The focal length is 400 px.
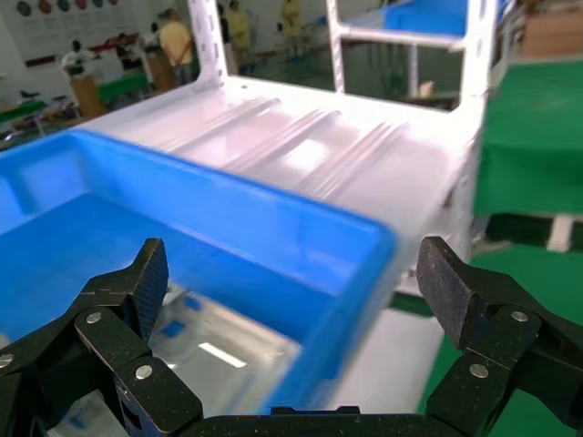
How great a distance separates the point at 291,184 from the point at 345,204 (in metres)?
0.078

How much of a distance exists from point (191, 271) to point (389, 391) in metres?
0.387

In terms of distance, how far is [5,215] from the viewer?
14.07 inches

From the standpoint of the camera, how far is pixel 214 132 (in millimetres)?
581

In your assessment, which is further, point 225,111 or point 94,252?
point 225,111

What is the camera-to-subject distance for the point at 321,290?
30.5 centimetres

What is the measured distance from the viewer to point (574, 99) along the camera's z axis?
1.422 meters

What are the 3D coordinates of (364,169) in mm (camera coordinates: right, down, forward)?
(83, -56, 466)

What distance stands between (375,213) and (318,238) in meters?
0.116

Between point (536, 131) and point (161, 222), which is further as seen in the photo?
point (536, 131)

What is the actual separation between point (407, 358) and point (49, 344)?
0.604m

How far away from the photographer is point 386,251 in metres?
0.238

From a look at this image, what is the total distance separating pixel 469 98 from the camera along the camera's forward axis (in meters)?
0.552

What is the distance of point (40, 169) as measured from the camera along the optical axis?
1.241 ft

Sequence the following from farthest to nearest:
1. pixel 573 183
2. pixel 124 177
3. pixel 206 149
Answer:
pixel 573 183 > pixel 206 149 > pixel 124 177

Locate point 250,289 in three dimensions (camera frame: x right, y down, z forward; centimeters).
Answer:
(-3.3, 5.6, 30.7)

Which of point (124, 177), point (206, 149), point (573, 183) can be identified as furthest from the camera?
point (573, 183)

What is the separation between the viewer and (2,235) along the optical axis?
35.6cm

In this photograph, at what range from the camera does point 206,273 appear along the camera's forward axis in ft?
1.061

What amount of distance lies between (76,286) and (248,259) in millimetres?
141

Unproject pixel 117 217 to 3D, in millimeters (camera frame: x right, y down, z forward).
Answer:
(-176, -1, 389)

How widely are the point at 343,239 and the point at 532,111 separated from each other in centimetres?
139.6
